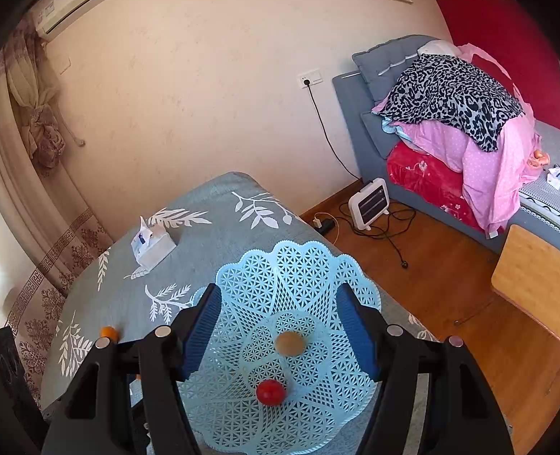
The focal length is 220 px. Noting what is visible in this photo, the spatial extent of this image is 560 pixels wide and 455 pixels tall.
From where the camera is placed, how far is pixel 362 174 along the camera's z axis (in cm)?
158.6

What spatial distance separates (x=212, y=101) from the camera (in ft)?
3.412

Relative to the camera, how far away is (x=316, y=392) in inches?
6.19

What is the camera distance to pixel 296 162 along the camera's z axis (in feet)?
4.570

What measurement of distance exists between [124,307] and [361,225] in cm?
126.4

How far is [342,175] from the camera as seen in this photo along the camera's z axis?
1577mm

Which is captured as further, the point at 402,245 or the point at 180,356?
the point at 402,245

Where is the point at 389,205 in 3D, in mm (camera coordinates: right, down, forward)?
(746, -154, 1386)

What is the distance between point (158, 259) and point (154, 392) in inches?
17.83

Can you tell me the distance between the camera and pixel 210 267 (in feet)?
1.196

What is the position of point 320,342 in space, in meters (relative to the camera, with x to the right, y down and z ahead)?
(0.040, 0.113, 0.196)

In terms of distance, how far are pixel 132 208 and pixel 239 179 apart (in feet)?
2.907

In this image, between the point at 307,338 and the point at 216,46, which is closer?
the point at 307,338

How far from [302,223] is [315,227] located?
1.118 meters

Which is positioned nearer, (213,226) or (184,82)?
(213,226)

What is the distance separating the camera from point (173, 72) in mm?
879

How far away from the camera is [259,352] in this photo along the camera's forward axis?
21.3 centimetres
